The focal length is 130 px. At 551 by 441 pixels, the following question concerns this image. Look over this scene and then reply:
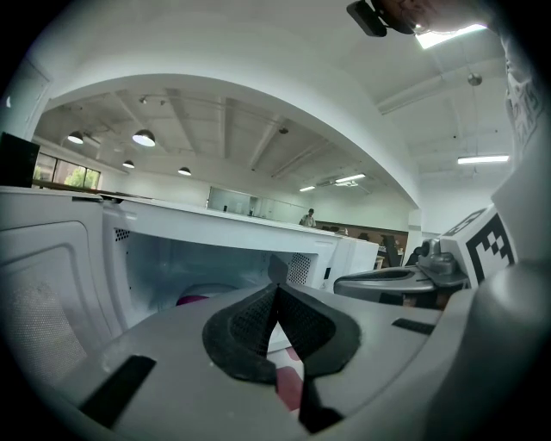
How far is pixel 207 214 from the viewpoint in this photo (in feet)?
0.43

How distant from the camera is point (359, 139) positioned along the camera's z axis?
1.41 m

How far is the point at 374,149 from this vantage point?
1547 millimetres

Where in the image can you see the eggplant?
[191, 300]

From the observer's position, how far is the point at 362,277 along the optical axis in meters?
0.13

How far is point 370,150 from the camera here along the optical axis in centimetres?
150.4

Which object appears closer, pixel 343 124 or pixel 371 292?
pixel 371 292

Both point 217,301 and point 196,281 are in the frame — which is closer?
point 217,301

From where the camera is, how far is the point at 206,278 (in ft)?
1.15

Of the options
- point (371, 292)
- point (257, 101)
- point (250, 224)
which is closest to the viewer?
point (371, 292)

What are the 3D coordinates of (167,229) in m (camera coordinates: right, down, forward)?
(-0.117, 0.009, 0.116)

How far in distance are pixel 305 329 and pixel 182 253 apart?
403mm

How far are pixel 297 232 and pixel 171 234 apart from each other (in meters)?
0.16

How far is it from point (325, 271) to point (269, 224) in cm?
14.5

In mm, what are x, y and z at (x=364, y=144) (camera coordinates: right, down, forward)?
(1254, -1087, 1451)

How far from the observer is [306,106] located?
42.99 inches

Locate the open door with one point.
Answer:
(43, 283)

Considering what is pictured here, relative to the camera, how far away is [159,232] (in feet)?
0.37

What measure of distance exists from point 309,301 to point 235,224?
0.11 metres
